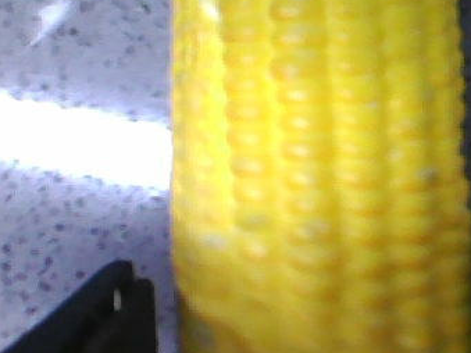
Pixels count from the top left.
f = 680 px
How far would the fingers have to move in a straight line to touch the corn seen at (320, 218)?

1.3 in.

